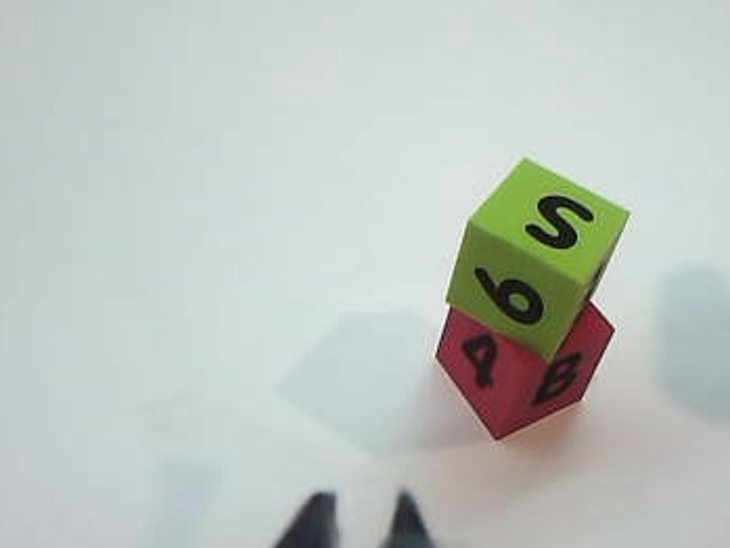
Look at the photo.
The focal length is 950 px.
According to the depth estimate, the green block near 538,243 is 363 millimeters from the camera.
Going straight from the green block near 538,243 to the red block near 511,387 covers 69 millimeters.
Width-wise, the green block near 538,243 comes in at 54 millimeters.
